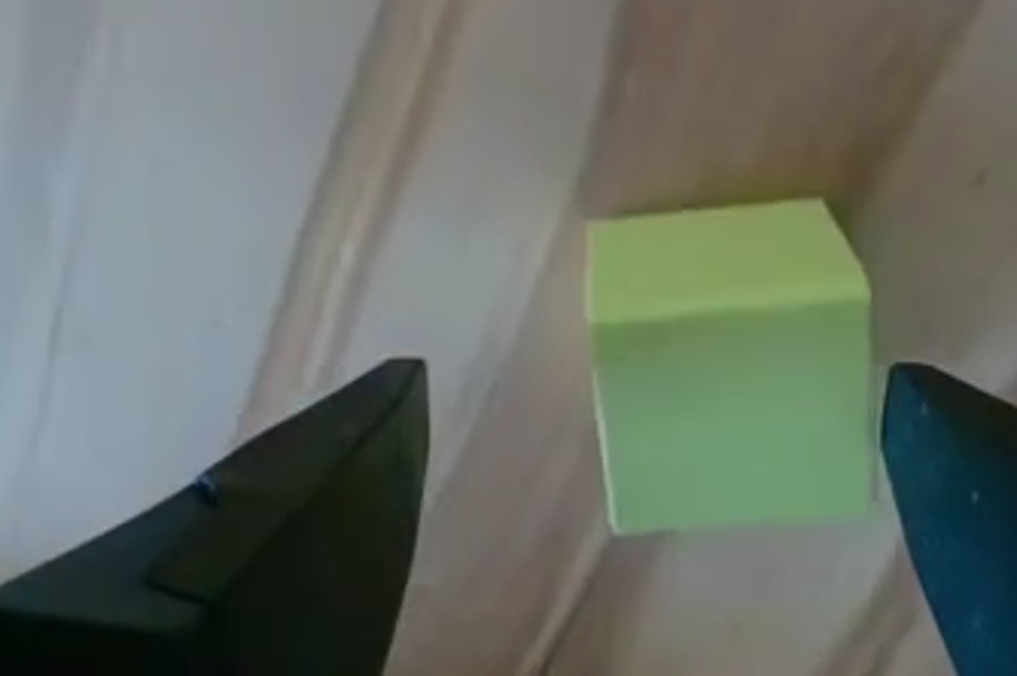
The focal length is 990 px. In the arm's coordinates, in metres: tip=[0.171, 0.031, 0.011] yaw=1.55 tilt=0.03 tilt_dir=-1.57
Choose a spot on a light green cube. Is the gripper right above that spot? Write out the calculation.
Light green cube: at (732, 290)
Spot straight below the gripper: (675, 406)
Offset right in the image ≈ 0.006 m
Offset up in the image ≈ 0.013 m
Image right, in the arm's axes = (cos(yaw), sin(yaw)) = (cos(1.55), sin(1.55)) = (0.021, 1.000)
Image up, in the arm's axes = (-sin(yaw), cos(yaw)) = (-1.000, 0.021)
Move = offset right × image right + offset up × image up = 0.006 × (0.021, 1.000) + 0.013 × (-1.000, 0.021) = (-0.013, 0.006) m
Goal = tip + move = (0.171, 0.031) + (-0.013, 0.006) = (0.158, 0.037) m
Distance to move = √((-0.013)² + 0.006²) = 0.014 m
Lined up (within 0.02 m)? 0.014 < 0.02, so yes
